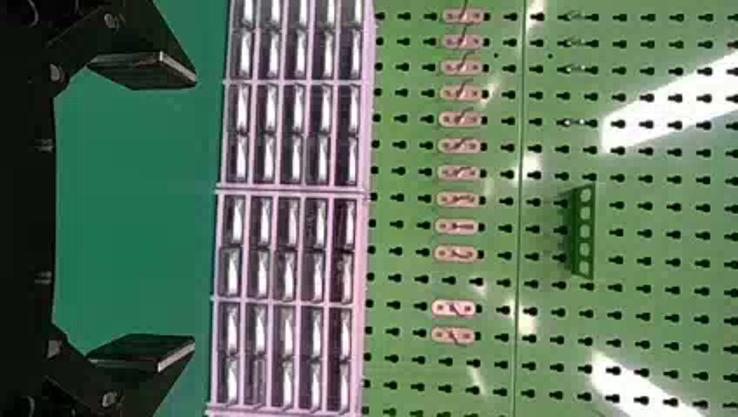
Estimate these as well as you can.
Question: What's the distance between the spot at pixel (x=436, y=263) and the spot at pixel (x=441, y=181)?
A: 152 millimetres
B: 1457 millimetres
C: 686 millimetres
D: 323 millimetres
Answer: A

Question: Looking at this photo, what's the depth of the spot at pixel (x=420, y=26)?
A: 711 millimetres
B: 356 millimetres
C: 178 millimetres
Answer: A

Question: What is the distance between the camera and the spot at pixel (x=324, y=225)?
A: 310 millimetres
B: 174 millimetres
C: 98 millimetres
D: 550 millimetres
Answer: D

